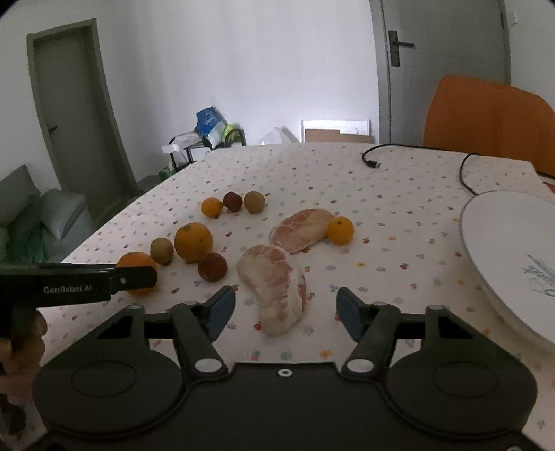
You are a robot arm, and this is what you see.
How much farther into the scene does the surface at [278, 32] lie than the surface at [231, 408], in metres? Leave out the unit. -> 1.33
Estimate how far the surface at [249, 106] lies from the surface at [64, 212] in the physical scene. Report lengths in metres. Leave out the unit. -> 1.49
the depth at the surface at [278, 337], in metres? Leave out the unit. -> 0.17
